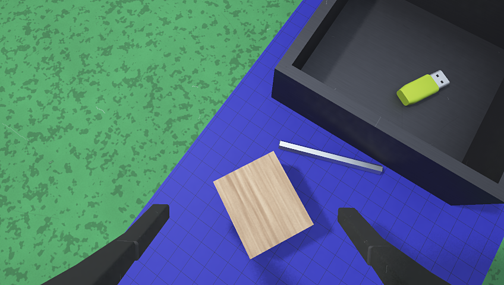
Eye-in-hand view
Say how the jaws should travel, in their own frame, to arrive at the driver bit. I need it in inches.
Right: 2.2 in; up: 0.6 in; forward: 2.7 in
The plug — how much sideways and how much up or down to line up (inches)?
Right: 5.0 in; up: 2.5 in
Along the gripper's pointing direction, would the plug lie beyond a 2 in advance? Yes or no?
Yes
